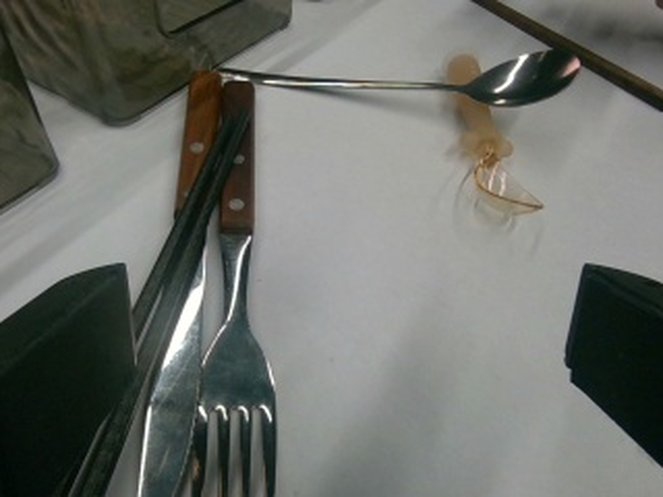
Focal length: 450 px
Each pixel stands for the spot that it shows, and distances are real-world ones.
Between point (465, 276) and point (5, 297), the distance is 16.8 cm.
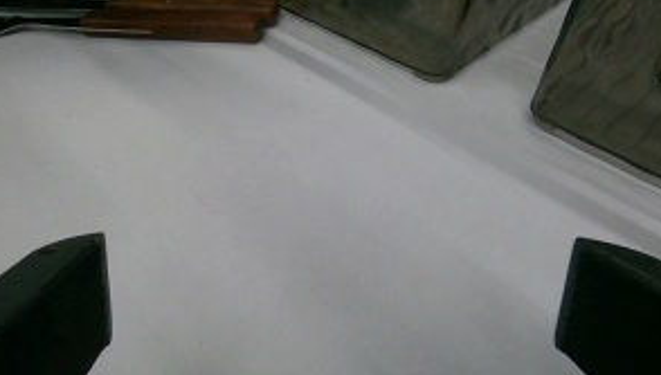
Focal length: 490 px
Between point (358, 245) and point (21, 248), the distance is 11.6 cm.
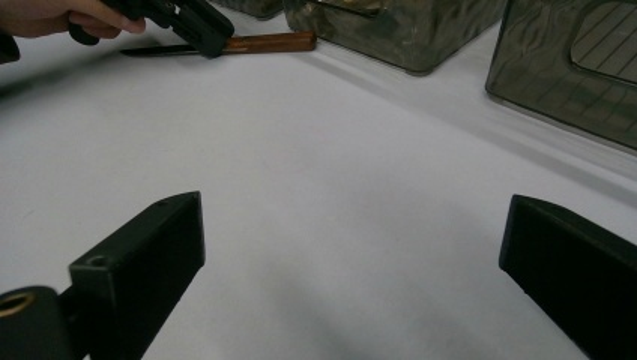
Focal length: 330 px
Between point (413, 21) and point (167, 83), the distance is 19.8 cm.
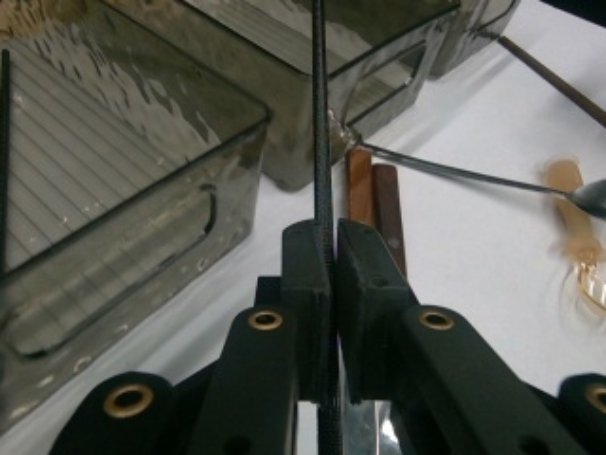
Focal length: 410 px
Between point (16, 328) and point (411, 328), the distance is 11.3 cm.
